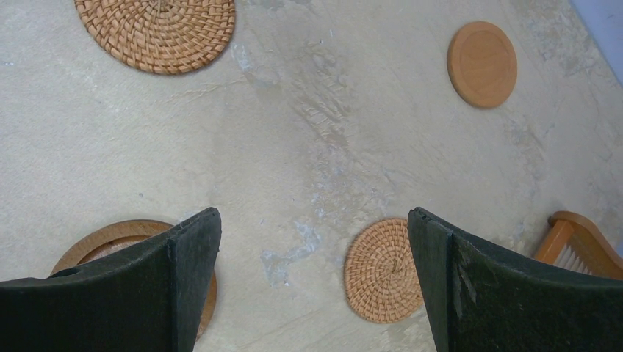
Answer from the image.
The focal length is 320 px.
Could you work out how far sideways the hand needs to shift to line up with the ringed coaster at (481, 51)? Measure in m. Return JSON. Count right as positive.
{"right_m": 0.173}

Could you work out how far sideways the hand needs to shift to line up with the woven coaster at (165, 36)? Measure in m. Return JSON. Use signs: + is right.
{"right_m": -0.111}

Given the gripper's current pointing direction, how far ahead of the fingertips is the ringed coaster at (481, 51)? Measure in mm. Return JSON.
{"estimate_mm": 230}

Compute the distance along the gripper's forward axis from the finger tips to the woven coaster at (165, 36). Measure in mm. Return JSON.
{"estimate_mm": 149}

